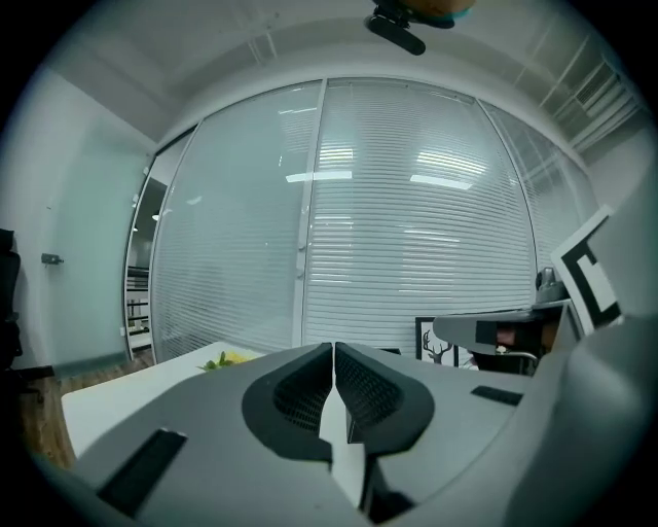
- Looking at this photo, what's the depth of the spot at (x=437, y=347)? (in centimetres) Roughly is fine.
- Roughly 41 centimetres from the viewpoint.
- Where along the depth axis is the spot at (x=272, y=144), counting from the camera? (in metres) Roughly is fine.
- 0.64 metres from the camera.
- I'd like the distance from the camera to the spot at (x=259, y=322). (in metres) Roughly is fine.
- It's roughly 0.56 metres from the lens.
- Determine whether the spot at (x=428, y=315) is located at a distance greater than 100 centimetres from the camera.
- No
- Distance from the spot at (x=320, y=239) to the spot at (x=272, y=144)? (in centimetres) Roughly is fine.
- Best guess: 57 centimetres.
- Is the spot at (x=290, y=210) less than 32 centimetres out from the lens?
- No
